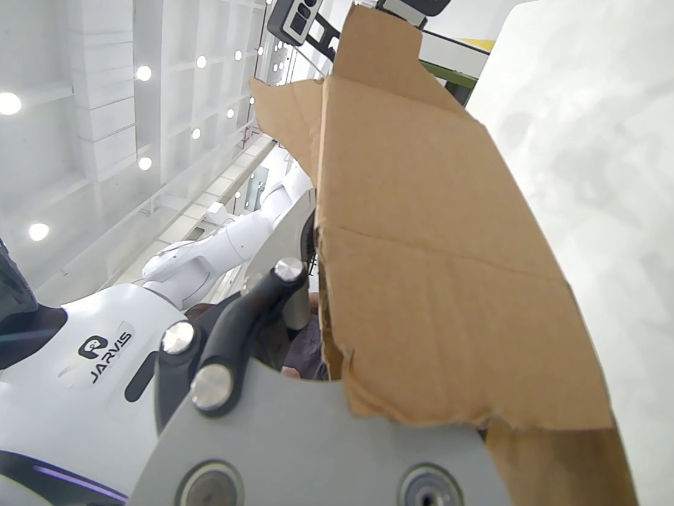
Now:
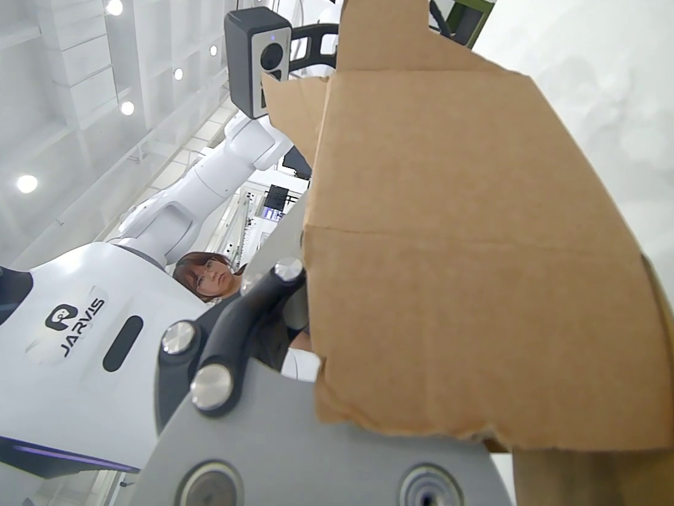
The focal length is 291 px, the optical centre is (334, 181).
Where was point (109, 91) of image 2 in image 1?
[130, 147]
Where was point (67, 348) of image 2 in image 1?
[96, 375]
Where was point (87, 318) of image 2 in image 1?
[116, 349]
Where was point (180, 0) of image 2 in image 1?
[204, 70]
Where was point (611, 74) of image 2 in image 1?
[561, 144]
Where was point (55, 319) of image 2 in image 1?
[87, 348]
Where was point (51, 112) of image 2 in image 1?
[72, 164]
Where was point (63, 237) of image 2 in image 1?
[65, 287]
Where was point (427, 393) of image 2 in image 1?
moved
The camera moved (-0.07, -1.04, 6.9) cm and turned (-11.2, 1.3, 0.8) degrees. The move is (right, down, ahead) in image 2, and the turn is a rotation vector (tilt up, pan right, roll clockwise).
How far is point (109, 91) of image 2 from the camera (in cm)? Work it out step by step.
In image 1: (130, 147)
Lens distortion: too large to triangulate
Estimated depth ≈ 444.2 cm
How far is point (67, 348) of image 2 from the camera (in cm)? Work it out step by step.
In image 1: (96, 375)
Lens distortion: too large to triangulate
Estimated depth ≈ 30.4 cm
